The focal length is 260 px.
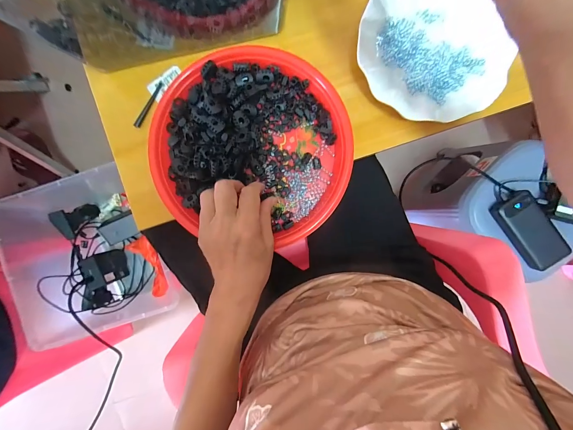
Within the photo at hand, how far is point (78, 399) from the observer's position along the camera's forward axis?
4.002ft

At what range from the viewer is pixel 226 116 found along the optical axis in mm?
300

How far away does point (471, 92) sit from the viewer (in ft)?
1.031

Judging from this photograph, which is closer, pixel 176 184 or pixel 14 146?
pixel 176 184

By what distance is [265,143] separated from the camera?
327mm

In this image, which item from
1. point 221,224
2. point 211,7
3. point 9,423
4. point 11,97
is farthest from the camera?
point 9,423

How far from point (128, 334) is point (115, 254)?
38.9 centimetres

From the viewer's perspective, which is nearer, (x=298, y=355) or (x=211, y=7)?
(x=298, y=355)

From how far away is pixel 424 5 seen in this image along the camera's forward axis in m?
0.321

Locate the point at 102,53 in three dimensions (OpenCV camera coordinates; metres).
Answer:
(-0.214, -0.188, 0.297)

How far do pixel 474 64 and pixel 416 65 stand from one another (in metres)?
0.070

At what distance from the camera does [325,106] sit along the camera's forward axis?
12.53 inches

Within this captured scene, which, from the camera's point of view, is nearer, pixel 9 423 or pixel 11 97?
pixel 11 97

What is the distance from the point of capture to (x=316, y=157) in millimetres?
327

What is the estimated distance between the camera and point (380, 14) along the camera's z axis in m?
0.311

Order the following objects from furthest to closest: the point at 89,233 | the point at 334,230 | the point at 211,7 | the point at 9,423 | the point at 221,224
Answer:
the point at 9,423, the point at 89,233, the point at 334,230, the point at 211,7, the point at 221,224

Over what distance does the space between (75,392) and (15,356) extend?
0.958m

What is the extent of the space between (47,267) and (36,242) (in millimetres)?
61

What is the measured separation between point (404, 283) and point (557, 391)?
0.158 m

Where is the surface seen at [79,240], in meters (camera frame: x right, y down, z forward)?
(-0.509, 0.062, 0.628)

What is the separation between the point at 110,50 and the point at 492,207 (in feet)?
2.270

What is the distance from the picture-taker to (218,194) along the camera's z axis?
0.265 metres

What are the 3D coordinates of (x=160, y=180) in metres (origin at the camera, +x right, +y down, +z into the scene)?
(-0.153, -0.042, 0.310)
